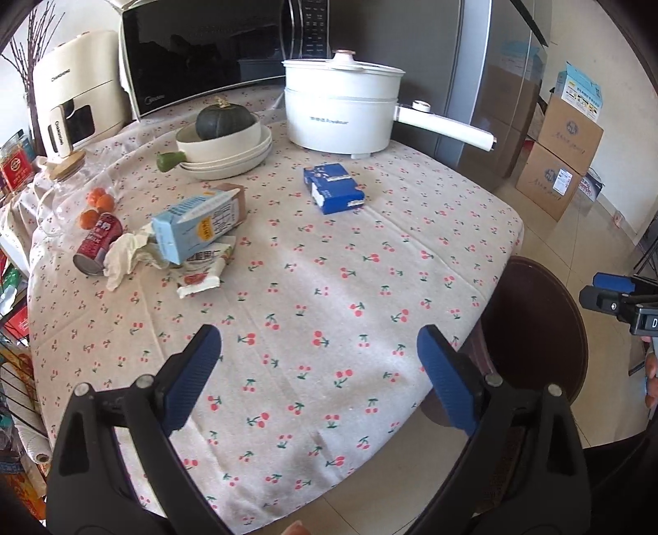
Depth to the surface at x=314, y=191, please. Its depth is about 33.1 centimeters.
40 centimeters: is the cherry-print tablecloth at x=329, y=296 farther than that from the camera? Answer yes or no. No
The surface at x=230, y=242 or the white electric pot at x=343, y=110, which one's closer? That would be the surface at x=230, y=242.
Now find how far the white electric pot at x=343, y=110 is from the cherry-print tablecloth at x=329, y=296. Looks like 30.8 centimeters.
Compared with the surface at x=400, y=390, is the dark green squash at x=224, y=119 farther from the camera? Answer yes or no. Yes
